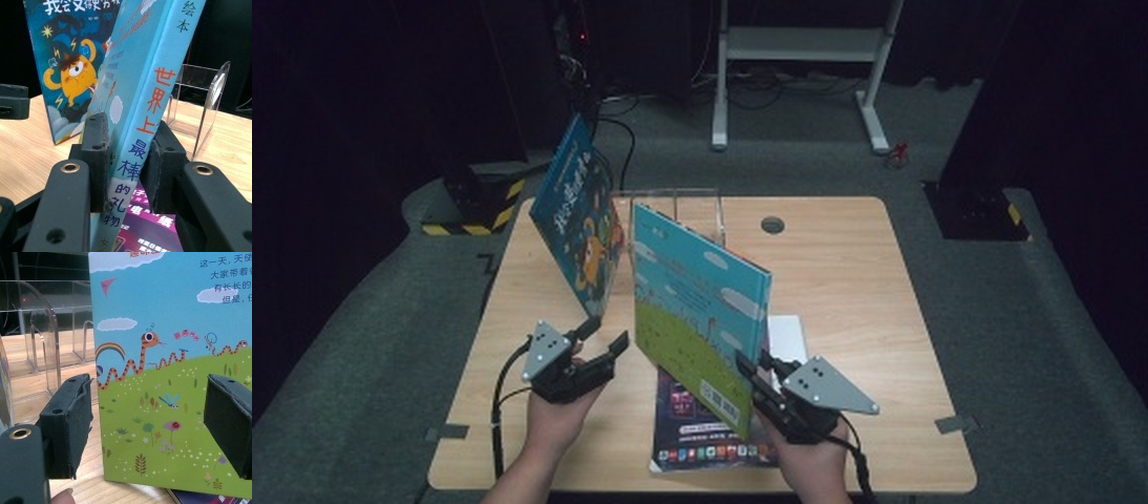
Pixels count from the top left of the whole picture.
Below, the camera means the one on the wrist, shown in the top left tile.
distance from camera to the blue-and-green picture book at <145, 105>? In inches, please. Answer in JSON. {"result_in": 3.2}
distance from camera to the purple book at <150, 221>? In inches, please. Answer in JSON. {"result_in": 9.2}
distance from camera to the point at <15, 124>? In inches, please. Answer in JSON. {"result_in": 18.5}
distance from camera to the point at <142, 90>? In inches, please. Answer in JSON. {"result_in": 3.1}
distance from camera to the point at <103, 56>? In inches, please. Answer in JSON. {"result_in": 17.3}
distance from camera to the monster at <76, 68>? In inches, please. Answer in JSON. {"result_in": 15.6}
